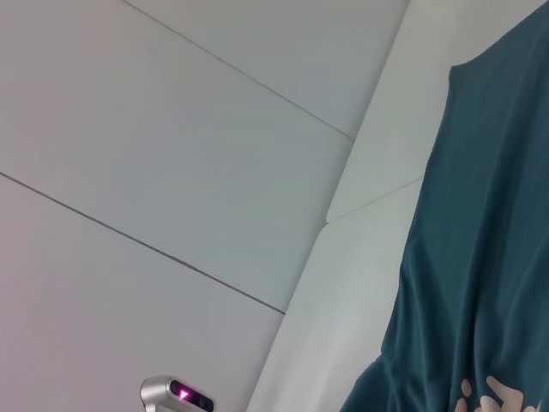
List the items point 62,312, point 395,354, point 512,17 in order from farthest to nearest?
point 62,312
point 512,17
point 395,354

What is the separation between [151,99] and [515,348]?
749mm

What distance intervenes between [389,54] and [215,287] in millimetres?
630

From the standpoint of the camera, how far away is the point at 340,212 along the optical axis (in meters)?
0.919

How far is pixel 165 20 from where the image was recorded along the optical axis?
3.235ft

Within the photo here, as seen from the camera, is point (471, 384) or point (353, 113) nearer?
point (471, 384)

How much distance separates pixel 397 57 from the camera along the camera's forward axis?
1.063 metres

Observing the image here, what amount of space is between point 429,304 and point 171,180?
0.551 metres

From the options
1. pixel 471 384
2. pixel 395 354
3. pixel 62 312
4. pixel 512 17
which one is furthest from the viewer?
pixel 62 312

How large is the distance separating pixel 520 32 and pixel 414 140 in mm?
199

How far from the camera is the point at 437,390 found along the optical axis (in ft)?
1.422

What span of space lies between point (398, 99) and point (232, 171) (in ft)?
1.070

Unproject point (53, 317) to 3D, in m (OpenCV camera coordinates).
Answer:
(-0.350, 0.169, 0.812)

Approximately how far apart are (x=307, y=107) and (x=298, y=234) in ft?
0.860

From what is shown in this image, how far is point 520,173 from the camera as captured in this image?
0.488 meters

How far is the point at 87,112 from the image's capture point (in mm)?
900

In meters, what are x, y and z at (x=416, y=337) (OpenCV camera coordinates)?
(0.131, 0.124, 0.501)

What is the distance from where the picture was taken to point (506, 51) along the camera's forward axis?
0.633m

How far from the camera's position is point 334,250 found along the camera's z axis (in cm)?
85.5

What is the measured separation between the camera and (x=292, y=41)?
106.8 cm

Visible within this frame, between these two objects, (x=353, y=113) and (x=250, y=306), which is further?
(x=353, y=113)

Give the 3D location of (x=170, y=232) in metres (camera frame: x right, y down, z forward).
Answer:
(-0.190, 0.042, 0.902)

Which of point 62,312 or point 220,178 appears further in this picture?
point 220,178
